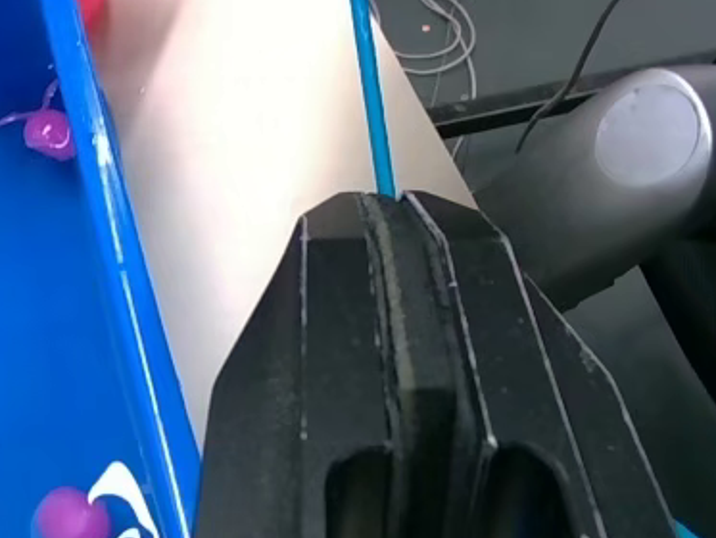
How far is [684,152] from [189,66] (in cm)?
25.7

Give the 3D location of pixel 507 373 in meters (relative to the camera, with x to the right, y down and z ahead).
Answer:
(0.012, 0.008, 0.061)

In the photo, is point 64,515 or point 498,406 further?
point 64,515

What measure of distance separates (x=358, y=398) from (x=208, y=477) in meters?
0.01

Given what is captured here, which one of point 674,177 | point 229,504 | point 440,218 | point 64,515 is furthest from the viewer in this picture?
point 674,177

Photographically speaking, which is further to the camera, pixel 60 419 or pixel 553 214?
pixel 553 214

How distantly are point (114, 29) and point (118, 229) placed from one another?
0.609ft

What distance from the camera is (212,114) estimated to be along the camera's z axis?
0.31m

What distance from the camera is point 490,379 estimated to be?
0.198 feet

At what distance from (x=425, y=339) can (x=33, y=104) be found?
0.28 metres

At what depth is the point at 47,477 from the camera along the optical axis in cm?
21.8

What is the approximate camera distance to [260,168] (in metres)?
0.30

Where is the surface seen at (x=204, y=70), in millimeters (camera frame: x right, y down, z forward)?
(-67, -86, 323)

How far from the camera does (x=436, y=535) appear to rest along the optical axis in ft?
0.21

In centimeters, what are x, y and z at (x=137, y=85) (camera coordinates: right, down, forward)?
(-9.4, -7.8, 31.4)

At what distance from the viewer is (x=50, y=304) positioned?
246 mm

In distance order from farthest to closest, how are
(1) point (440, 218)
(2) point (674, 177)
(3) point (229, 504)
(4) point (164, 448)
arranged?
1. (2) point (674, 177)
2. (4) point (164, 448)
3. (1) point (440, 218)
4. (3) point (229, 504)

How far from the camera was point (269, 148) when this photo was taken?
0.991 ft

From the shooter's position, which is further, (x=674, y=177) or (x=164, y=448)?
(x=674, y=177)

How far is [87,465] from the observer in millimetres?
220

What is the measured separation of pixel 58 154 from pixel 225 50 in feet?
0.30

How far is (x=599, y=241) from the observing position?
1.407 feet

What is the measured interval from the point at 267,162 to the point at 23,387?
0.12 metres
